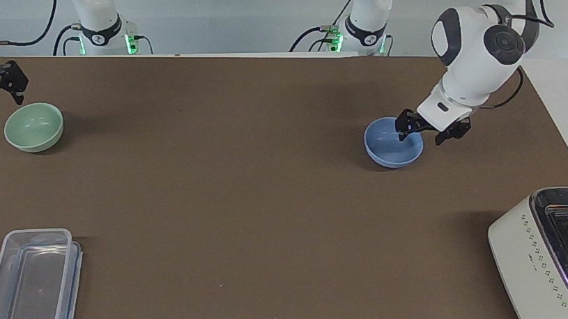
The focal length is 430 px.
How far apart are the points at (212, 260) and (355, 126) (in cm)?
50.7
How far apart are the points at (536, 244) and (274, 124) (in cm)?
60.2
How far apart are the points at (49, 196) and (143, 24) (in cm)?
114.6
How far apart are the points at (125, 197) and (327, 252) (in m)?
0.467
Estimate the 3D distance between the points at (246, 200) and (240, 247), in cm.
11.4
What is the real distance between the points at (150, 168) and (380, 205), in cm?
54.4
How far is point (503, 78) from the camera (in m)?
0.715
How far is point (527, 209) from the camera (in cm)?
80.3
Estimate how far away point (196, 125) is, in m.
1.104
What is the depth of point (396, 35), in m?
2.034
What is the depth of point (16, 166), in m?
1.018
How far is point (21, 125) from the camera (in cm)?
105.8
